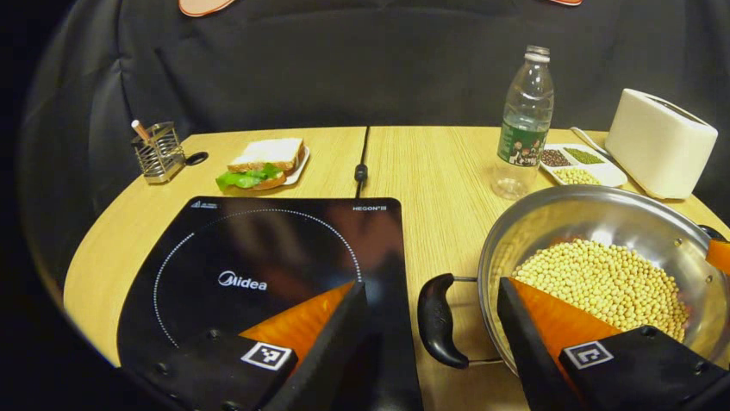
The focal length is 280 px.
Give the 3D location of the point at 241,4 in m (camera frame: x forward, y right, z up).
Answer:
(0.435, -0.335, 0.500)

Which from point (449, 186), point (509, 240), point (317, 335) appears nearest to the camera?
point (317, 335)

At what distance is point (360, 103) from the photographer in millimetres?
601

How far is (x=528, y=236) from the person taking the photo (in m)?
0.228

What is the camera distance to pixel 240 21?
467 mm

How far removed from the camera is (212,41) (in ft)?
1.656

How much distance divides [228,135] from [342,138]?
326 mm

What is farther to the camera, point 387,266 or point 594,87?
point 594,87

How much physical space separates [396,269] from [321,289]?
6.1cm

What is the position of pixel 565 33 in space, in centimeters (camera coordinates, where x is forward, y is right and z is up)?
(36.6, 42.4, 42.3)

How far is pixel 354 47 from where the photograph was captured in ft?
1.660

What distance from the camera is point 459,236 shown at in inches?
11.80

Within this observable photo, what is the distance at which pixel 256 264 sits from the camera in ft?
0.742

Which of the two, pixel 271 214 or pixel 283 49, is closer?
pixel 271 214

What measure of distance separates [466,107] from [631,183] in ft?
1.375

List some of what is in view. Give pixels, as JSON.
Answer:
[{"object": "flat black glass induction cooktop", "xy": [262, 267]}]

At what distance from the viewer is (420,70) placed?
0.528m

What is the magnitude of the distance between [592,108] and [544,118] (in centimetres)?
40.2
